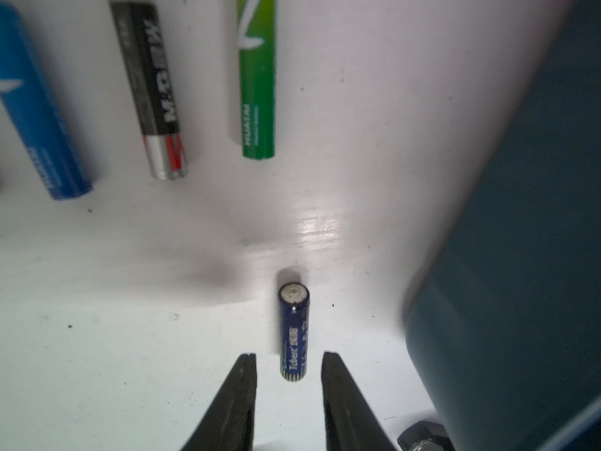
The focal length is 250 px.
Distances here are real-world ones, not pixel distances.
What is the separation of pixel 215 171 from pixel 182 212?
0.019m

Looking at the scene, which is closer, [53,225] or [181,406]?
[53,225]

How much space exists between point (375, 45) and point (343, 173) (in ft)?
0.120

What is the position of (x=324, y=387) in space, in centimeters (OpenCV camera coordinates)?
(0.9, 5.7, 9.6)

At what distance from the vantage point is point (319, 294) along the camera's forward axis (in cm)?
11.8

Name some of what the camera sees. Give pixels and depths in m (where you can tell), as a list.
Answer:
- box [559, 234]
- dark blue battery [293, 332]: 0.108 m

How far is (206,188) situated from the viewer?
0.085 m

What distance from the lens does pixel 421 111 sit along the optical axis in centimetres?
8.6

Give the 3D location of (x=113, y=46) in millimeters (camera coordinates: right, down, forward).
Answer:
(-49, -43, 63)

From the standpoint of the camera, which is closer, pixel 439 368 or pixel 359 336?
pixel 439 368

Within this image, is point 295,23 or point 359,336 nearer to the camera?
point 295,23

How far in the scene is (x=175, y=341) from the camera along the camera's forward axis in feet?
0.375

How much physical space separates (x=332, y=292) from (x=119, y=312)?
9.1 cm

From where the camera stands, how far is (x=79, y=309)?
0.316ft

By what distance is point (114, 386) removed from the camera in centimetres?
11.9

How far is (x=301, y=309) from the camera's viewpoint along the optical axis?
103 mm

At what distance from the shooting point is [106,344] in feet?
0.350

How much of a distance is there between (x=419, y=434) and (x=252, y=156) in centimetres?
23.6
